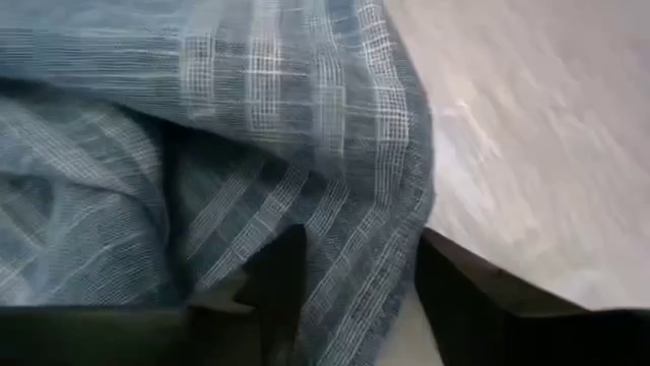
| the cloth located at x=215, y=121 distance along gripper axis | 0.5 centimeters |
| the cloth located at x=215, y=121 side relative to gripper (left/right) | left |
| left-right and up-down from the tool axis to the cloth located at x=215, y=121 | 4.5 centimeters left, then 3.8 centimeters up |
